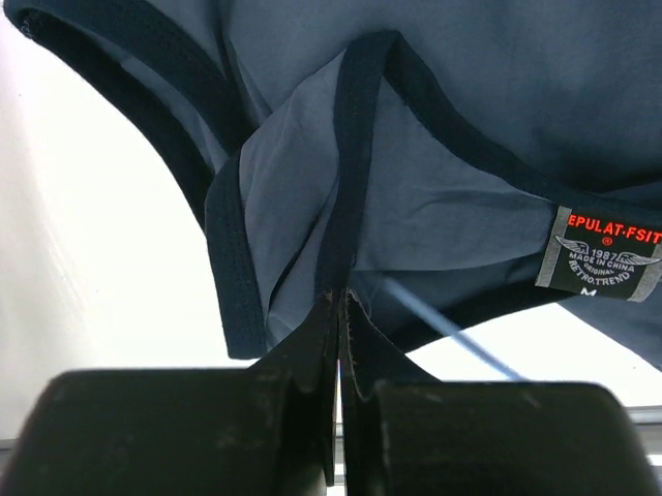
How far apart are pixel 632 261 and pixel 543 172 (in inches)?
1.90

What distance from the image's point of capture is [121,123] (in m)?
0.186

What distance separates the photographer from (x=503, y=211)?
0.560 ft

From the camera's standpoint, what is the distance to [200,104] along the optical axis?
150 millimetres

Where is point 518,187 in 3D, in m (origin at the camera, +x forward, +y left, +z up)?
(0.160, -0.072, 0.024)

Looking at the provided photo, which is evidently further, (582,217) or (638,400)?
(638,400)

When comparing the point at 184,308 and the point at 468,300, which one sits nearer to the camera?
the point at 468,300

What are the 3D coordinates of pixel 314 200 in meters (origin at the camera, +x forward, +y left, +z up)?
(0.153, 0.008, 0.018)

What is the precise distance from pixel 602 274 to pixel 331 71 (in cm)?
13.2

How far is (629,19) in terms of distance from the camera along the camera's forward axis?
5.14 inches

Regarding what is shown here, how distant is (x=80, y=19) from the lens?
0.127 meters

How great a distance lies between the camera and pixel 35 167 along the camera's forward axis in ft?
0.652

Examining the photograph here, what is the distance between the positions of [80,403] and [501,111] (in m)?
0.167

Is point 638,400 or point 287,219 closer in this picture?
point 287,219

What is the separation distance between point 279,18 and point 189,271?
0.432ft

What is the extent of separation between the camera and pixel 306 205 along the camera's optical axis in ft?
0.499

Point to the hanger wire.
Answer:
[447, 330]

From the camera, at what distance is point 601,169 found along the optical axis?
0.160 m
